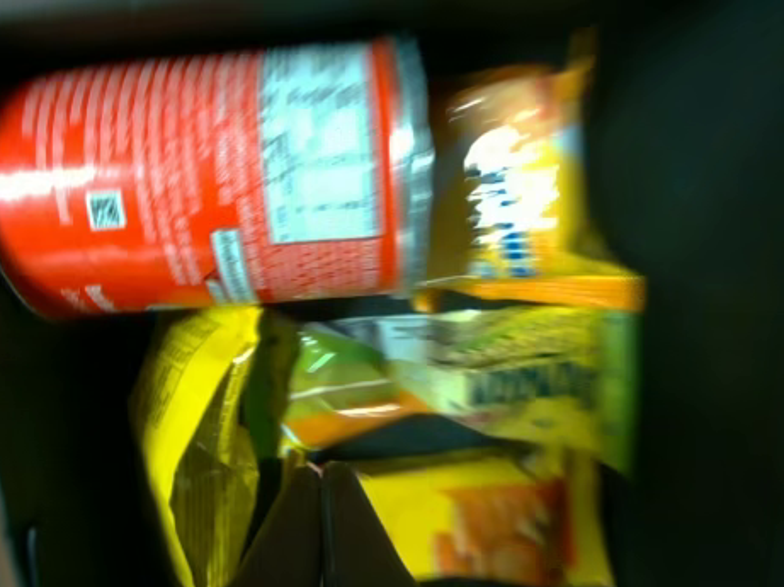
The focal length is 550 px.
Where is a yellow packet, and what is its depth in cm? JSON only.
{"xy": [184, 402], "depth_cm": 15.6}
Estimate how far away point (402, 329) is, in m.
0.17
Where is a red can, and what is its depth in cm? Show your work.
Pixel: (206, 179)
Endpoints: (196, 56), (216, 302)
Span in the image = √((216 − 196)² + (302 − 56)²) = 247 px
Real span ≈ 5.9 cm
Distance from the camera = focal length × real span / span in the image = 550 × 5.9 / 247 = 13.1 cm
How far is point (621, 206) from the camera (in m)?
0.16
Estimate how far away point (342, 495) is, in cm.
8.0
